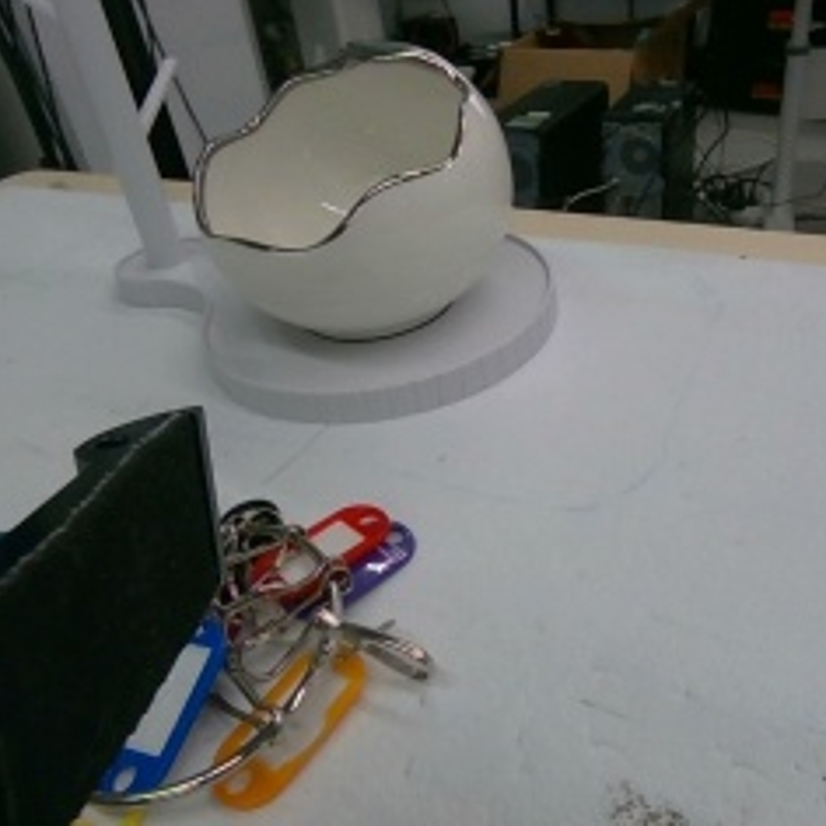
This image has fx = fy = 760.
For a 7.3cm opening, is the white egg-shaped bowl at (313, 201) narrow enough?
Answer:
no
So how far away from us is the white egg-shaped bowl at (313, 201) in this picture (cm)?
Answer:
36.7cm
